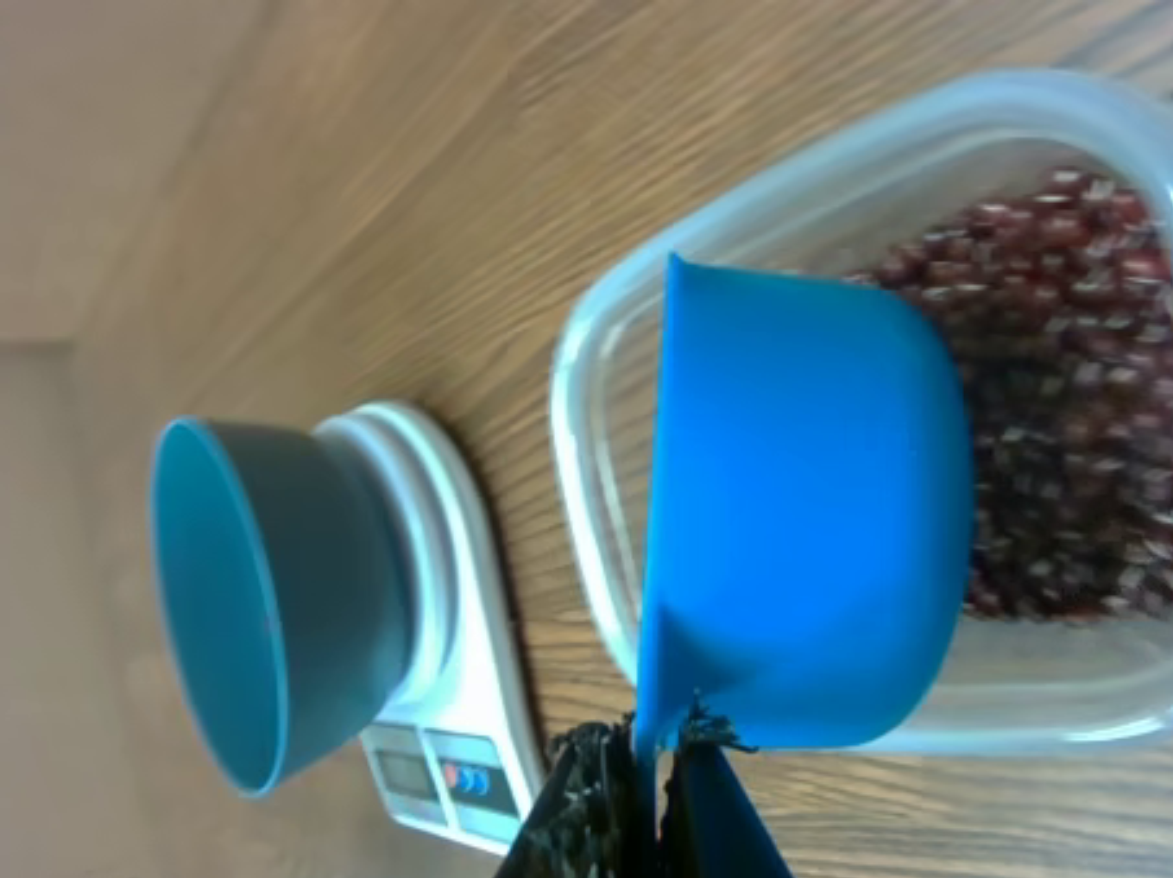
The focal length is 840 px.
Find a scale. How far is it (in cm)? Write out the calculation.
Pixel: (451, 747)
Edge pixels: (374, 402), (473, 844)
Apparent span = sqrt((473 - 374)**2 + (844 - 402)**2) = 453 px
True span ~ 21.9 cm
Distance from the camera = focal length * true span / apparent span = 840 * 21.9 / 453 = 40.6 cm
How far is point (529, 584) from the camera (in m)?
0.372
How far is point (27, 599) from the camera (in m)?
0.962
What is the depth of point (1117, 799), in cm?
20.6
